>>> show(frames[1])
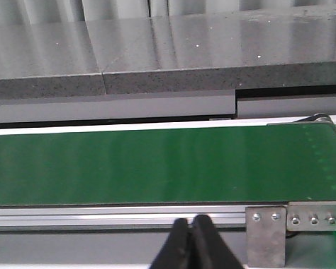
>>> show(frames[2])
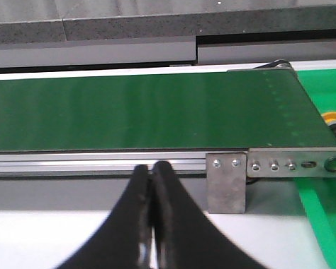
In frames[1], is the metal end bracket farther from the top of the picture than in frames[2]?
yes

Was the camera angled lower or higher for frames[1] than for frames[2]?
higher

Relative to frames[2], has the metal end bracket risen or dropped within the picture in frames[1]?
dropped

